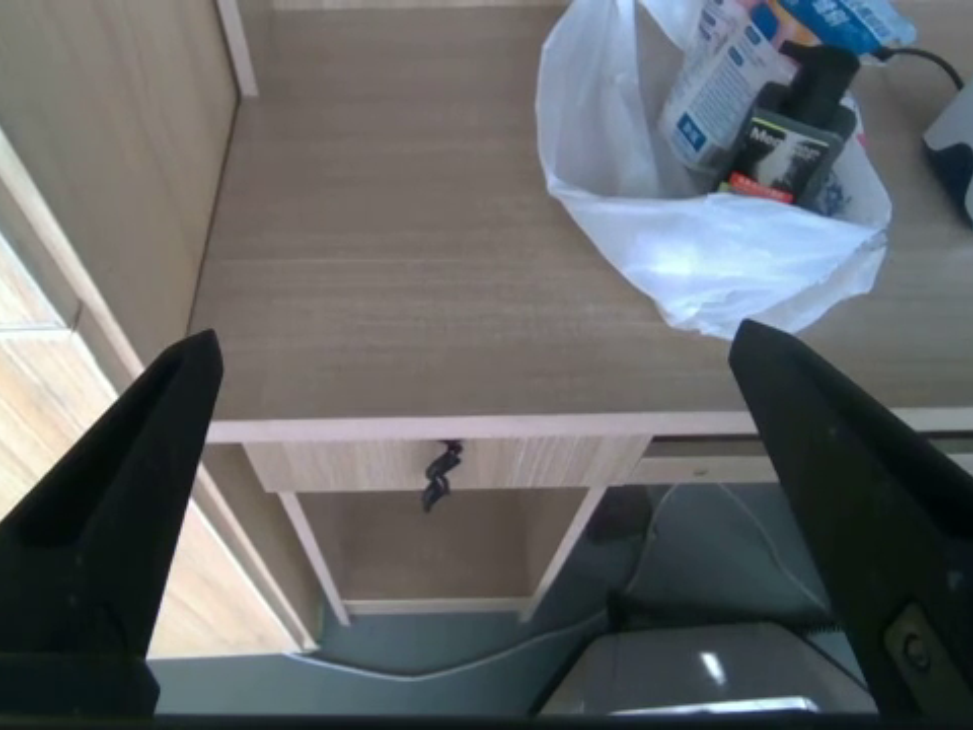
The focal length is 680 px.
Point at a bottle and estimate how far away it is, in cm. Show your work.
Location: (801, 124)
Opposite edges: (753, 106), (842, 150)
Size in the image = sqrt((842 - 753)^2 + (150 - 106)^2) = 99 px
Physical size ≈ 6.0 cm
Distance = focal length * physical size / size in the image = 680 * 6.0 / 99 = 41.2 cm
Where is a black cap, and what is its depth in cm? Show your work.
Location: (828, 63)
Opposite edges: (815, 126), (820, 45)
Size in the image = sqrt((820 - 815)^2 + (126 - 45)^2) = 81 px
Physical size ≈ 4.5 cm
Distance = focal length * physical size / size in the image = 680 * 4.5 / 81 = 37.8 cm
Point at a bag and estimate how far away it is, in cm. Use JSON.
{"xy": [732, 256], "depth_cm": 40.4}
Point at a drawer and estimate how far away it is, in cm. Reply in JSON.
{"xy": [554, 459], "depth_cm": 49.7}
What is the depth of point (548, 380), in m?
0.426
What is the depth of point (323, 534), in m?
0.766
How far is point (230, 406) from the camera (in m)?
0.418
